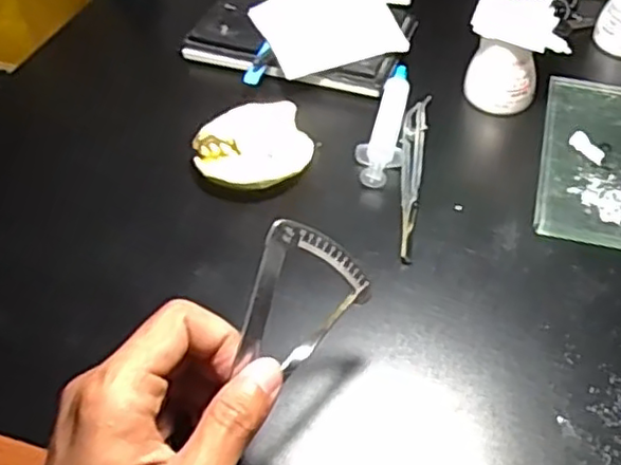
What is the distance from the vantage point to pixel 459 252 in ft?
1.344

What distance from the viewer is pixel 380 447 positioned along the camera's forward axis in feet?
1.117

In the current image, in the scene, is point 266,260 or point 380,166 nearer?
point 266,260

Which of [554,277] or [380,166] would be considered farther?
[380,166]

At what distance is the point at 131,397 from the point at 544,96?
0.350 metres

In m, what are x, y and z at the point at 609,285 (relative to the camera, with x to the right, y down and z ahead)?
(0.171, 0.031, 0.383)

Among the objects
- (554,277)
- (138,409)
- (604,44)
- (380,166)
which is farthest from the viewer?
(604,44)

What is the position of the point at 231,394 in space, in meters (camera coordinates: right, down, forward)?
(-0.031, 0.065, 0.295)

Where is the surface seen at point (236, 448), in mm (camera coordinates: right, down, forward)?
(-27, 83, 283)

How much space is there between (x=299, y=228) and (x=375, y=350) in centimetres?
9.3

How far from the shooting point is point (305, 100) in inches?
19.84

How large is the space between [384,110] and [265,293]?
211 millimetres

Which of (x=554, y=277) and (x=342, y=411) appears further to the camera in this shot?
(x=554, y=277)

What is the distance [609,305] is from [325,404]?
0.166 metres

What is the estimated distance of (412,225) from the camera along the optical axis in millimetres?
422

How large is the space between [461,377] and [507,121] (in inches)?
8.14

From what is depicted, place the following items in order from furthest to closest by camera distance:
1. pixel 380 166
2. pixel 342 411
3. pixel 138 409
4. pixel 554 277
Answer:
pixel 380 166
pixel 554 277
pixel 342 411
pixel 138 409

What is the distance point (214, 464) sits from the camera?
10.80 inches

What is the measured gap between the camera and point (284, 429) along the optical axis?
348 millimetres

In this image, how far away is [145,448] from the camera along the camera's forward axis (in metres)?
0.277

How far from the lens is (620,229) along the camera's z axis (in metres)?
0.399

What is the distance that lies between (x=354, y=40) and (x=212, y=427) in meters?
0.317

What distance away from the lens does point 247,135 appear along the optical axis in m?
0.430
